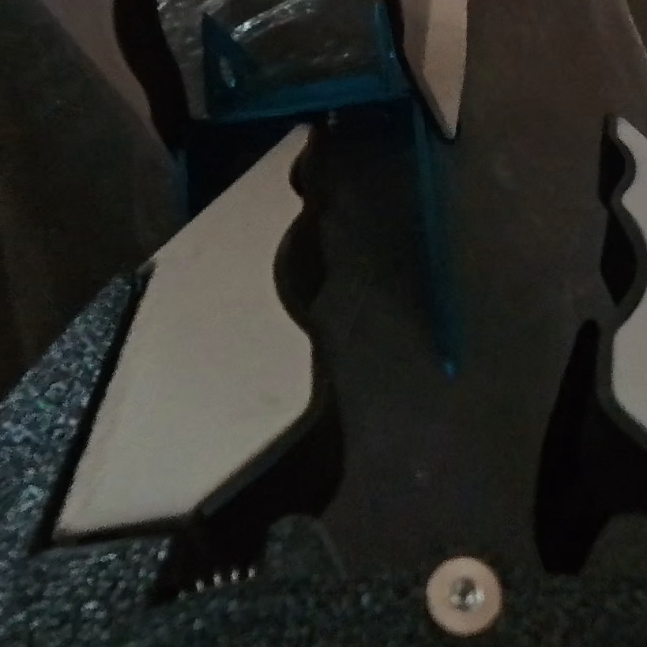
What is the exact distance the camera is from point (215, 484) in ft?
0.238

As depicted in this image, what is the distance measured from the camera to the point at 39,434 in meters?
0.082

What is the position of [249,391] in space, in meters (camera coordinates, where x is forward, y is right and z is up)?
(0.081, -0.007, -0.007)

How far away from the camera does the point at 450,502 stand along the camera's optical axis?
6.18 inches

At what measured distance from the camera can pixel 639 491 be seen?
0.069m

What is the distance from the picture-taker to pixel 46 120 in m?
0.187

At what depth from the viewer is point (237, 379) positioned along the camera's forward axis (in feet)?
0.270

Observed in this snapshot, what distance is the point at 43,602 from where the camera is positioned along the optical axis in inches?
2.68

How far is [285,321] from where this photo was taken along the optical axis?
0.286ft

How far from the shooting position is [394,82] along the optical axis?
137mm
